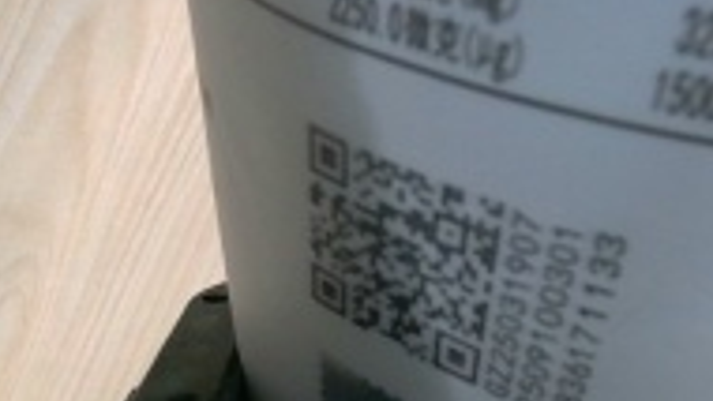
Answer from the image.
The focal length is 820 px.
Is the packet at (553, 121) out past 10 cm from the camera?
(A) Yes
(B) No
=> (B) No
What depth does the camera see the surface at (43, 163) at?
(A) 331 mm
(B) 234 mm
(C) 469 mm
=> (B) 234 mm
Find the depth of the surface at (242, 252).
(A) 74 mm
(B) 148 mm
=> (A) 74 mm
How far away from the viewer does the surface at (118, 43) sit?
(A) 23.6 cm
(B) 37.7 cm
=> (A) 23.6 cm
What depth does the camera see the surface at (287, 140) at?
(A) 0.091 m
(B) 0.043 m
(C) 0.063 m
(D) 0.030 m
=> (C) 0.063 m
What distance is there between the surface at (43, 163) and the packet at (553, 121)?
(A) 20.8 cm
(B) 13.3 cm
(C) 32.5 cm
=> (A) 20.8 cm
